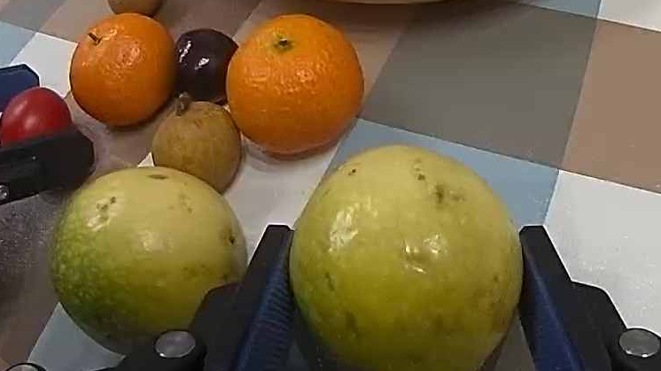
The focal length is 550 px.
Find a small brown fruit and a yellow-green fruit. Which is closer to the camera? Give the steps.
Small brown fruit: at (199, 140), depth ≈ 15.7 cm
Yellow-green fruit: at (406, 256), depth ≈ 9.1 cm
Compare the depths: 9.1 < 15.7
Closer: yellow-green fruit
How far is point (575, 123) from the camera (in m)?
0.170
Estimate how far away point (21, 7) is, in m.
0.282
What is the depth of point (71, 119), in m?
0.191
